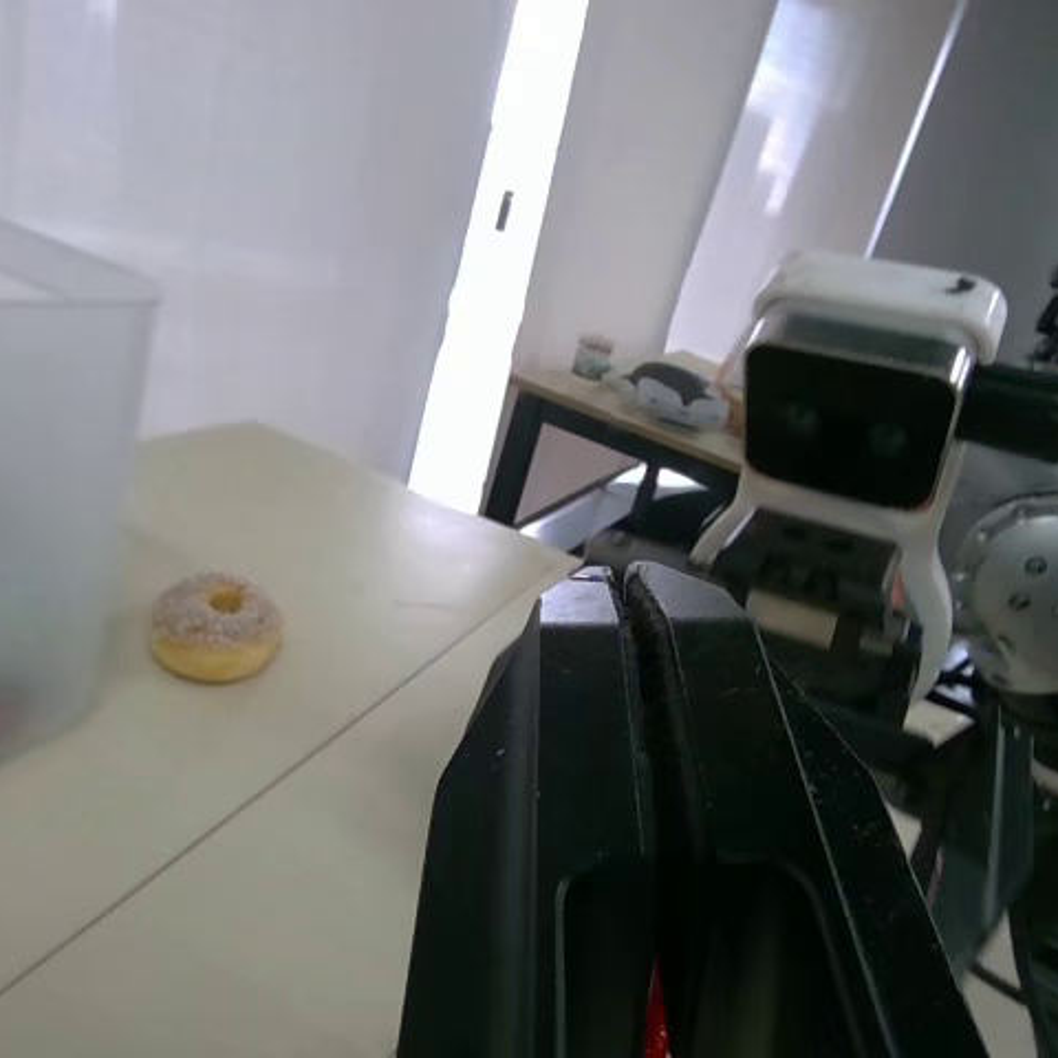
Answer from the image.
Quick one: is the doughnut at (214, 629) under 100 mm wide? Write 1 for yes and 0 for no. 1
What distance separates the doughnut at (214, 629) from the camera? 49.1 cm
